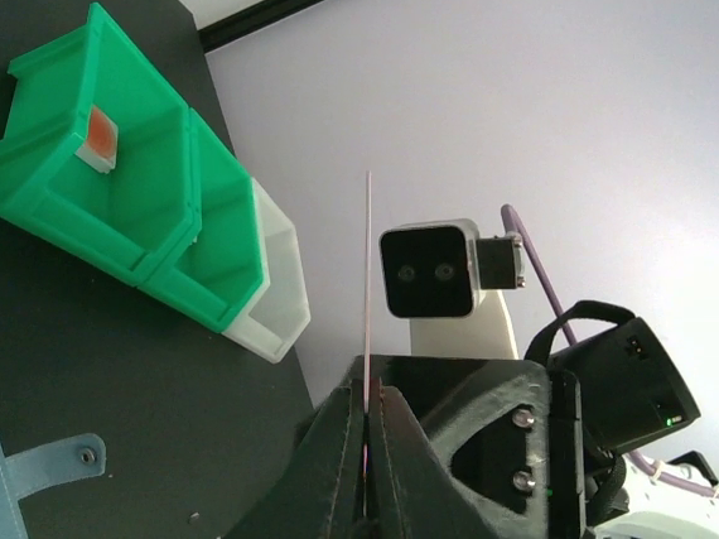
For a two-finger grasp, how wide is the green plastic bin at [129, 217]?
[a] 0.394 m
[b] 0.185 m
b
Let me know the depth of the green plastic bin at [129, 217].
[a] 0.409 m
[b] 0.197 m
a
